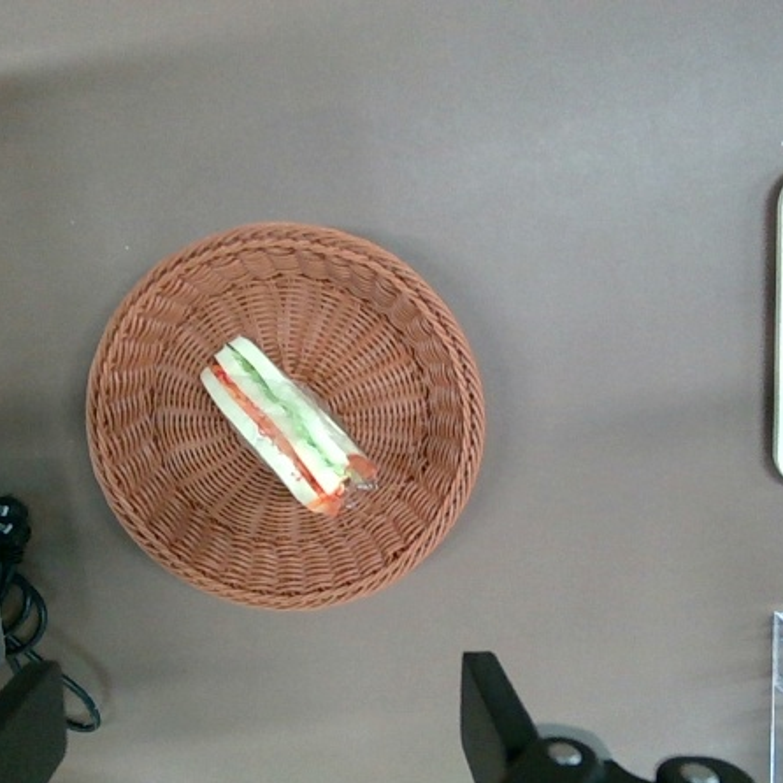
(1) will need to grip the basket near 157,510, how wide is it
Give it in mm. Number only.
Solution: 292
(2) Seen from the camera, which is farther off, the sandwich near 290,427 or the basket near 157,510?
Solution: basket
